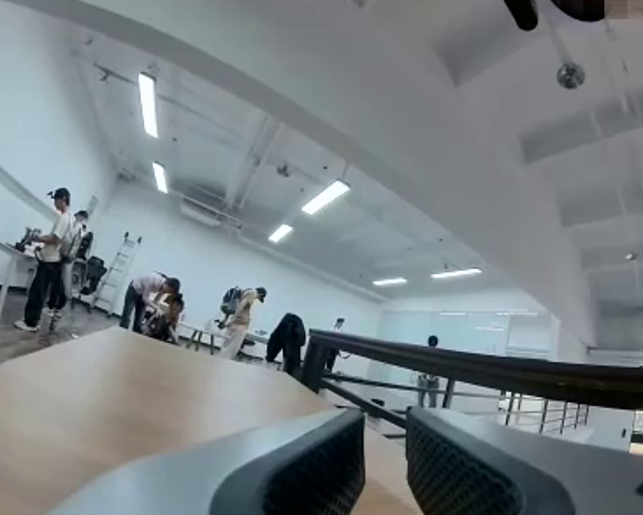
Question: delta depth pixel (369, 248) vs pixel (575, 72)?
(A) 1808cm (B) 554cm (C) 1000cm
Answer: B

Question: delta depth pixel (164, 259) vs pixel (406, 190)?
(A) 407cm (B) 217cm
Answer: A

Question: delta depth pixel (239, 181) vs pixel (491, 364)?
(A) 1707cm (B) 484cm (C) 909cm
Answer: B

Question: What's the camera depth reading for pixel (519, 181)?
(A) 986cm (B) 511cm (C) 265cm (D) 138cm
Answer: C

